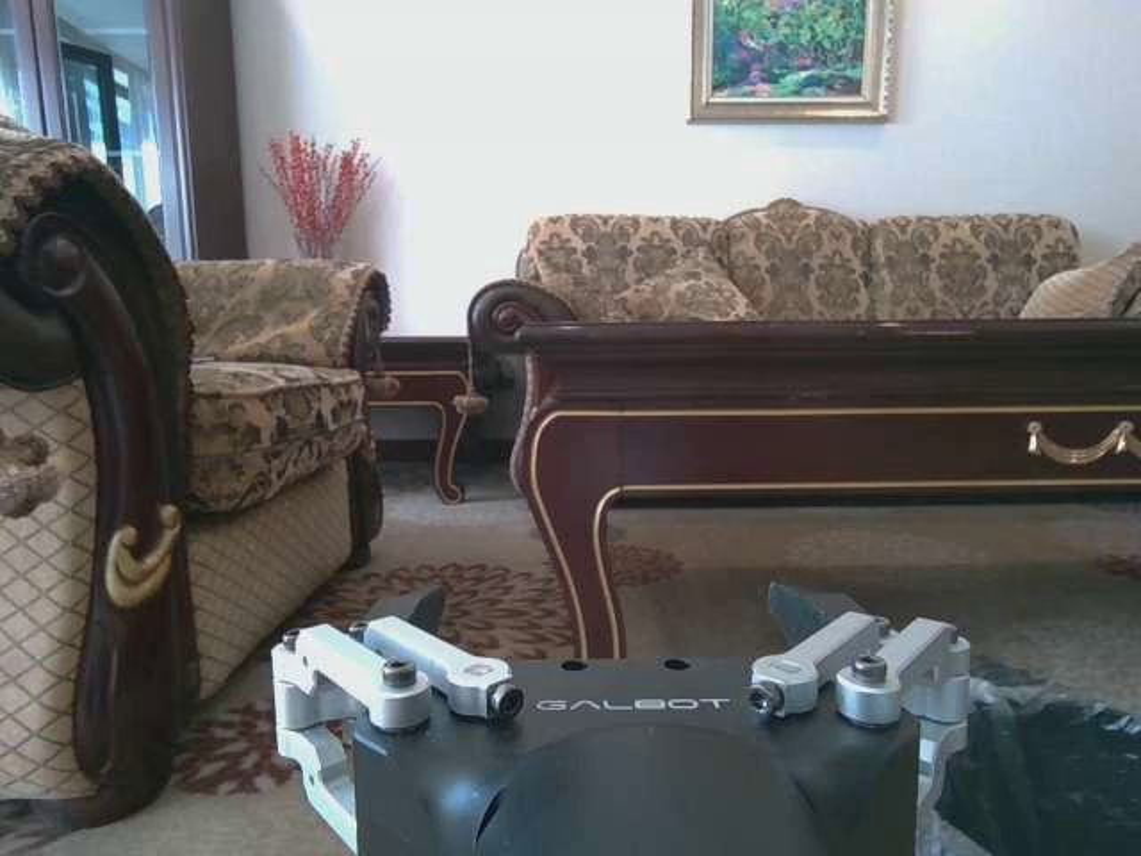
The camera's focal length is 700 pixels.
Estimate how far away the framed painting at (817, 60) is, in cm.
274.0
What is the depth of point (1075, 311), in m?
2.18
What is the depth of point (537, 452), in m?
0.85
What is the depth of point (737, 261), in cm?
256.5
